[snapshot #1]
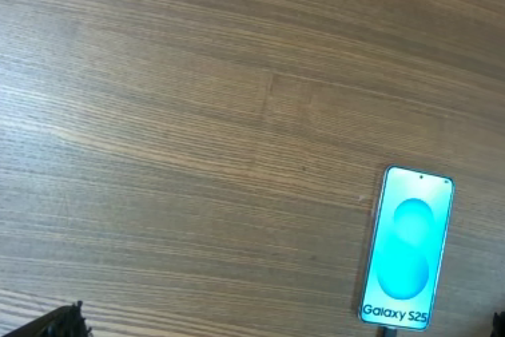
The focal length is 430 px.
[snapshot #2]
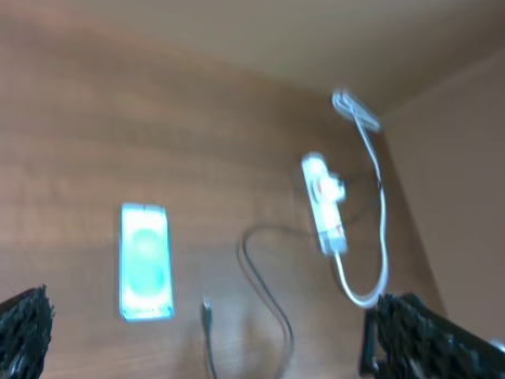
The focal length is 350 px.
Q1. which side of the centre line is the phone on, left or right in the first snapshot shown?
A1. right

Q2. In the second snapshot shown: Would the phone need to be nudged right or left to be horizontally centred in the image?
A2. right

